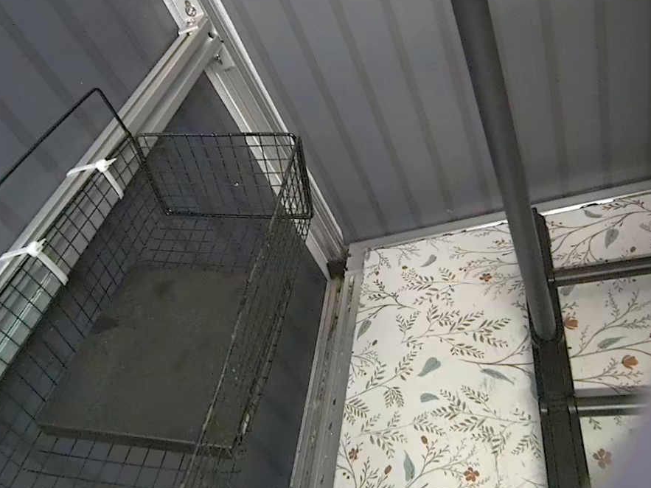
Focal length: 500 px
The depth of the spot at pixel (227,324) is 15 inches.
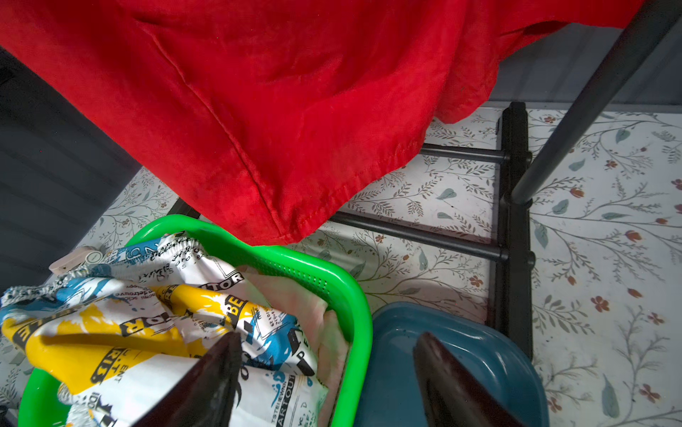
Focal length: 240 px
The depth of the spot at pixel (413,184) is 16 inches.
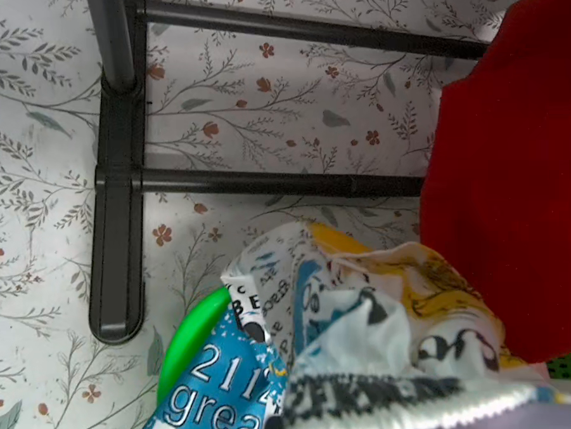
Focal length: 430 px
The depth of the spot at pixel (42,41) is 15 inches.
